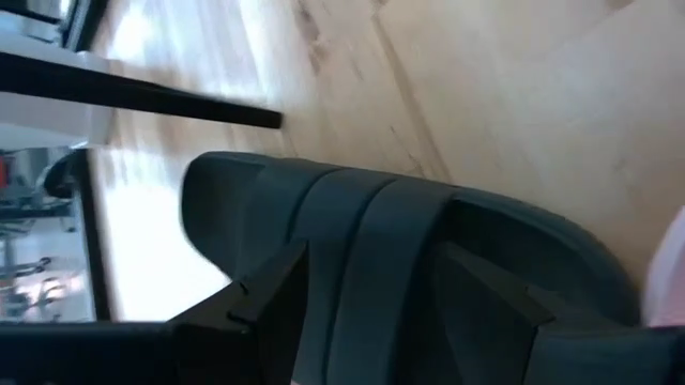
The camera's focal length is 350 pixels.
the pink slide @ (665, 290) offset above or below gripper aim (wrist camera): 0.3cm down
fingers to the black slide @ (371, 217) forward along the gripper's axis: 1.1cm
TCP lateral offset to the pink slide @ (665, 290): 8.1cm to the right
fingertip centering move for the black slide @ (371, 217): 0.1cm to the left, then 0.8cm up
